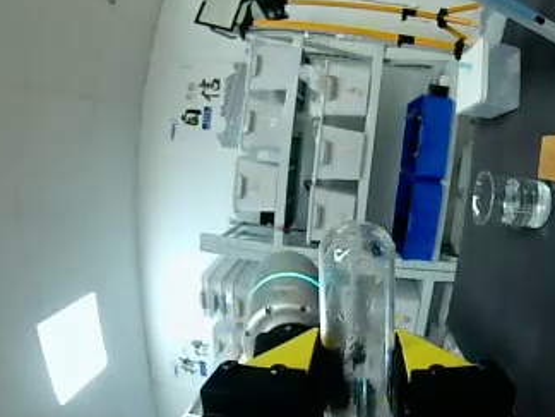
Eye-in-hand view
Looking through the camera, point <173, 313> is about 2808 mm away.
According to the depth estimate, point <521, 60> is 411 mm from the camera.
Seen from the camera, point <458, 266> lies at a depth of 663 mm.
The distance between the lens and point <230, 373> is 128 mm.
